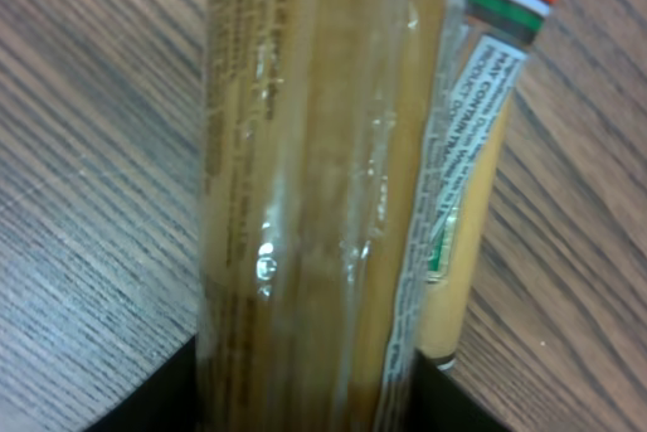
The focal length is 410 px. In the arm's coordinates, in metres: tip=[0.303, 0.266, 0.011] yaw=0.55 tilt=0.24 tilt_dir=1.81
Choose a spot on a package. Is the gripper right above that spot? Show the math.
Package: at (327, 79)
Going straight down, the gripper lands at: (298, 316)
Offset right in the picture ≈ 0.003 m
Offset up in the picture ≈ 0.059 m
Picture right, in the arm's axes = (cos(yaw), sin(yaw)) = (cos(0.55), sin(0.55)) = (0.853, 0.523)
Picture up, in the arm's axes = (-sin(yaw), cos(yaw)) = (-0.523, 0.853)
Move = offset right · picture right + offset up · picture up = 0.003 · (0.853, 0.523) + 0.059 · (-0.523, 0.853) = (-0.028, 0.052) m
Goal = tip + move = (0.303, 0.266) + (-0.028, 0.052) = (0.275, 0.318) m
Distance to move = √((-0.028)² + 0.052²) = 0.059 m
Lined up (within 0.02 m)? 0.059 ≥ 0.02, so no
